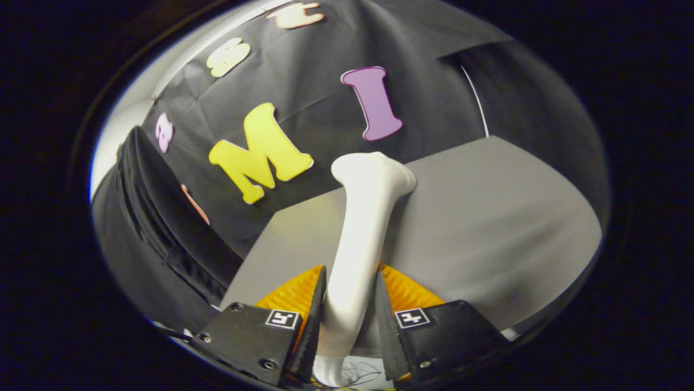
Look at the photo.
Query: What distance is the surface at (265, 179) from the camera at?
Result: 590 mm
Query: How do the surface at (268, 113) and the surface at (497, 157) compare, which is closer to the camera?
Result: the surface at (497, 157)
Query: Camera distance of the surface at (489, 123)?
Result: 367 mm
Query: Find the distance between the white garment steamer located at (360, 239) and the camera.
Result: 130 mm
